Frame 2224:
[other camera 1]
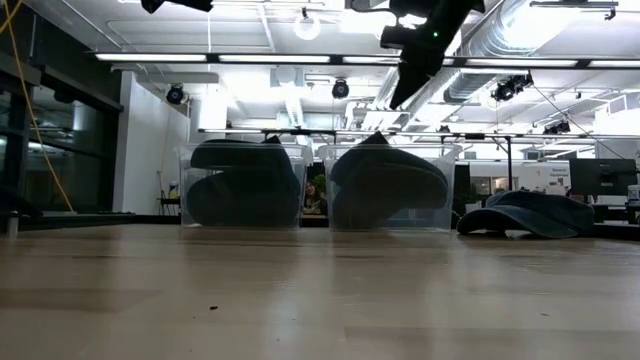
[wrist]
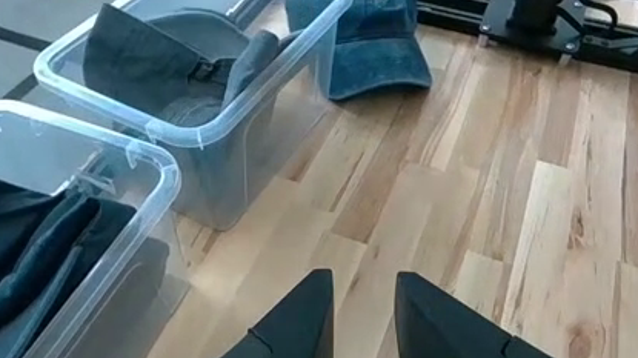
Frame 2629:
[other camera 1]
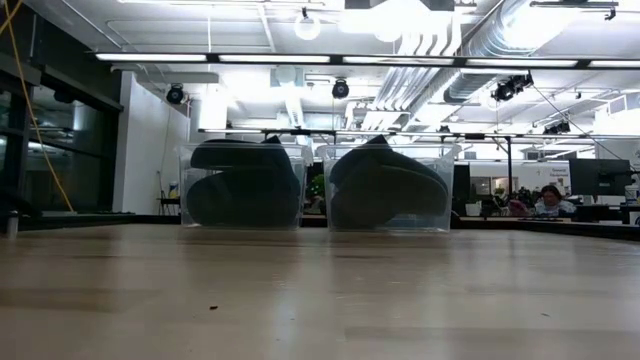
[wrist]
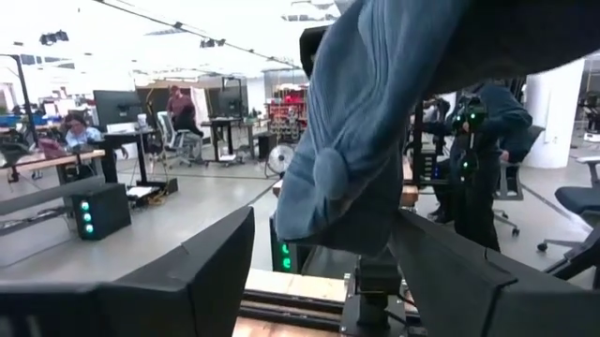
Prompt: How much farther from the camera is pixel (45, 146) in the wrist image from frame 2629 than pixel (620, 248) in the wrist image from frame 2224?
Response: 101.6 in.

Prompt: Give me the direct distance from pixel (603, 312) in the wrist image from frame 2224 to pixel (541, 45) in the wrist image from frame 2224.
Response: 14.7 in.

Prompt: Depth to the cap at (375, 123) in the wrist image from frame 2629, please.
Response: 3.7 in.

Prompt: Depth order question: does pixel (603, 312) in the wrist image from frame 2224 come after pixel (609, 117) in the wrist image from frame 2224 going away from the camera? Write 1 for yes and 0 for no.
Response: 0

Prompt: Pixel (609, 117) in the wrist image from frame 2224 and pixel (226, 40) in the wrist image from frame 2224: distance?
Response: 17.9 in.

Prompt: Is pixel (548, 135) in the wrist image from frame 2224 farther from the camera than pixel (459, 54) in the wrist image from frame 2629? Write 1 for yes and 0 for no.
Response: 1

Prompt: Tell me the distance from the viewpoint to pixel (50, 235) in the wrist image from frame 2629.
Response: 119.7 in.

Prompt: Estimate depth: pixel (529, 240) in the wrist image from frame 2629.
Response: 104.1 in.

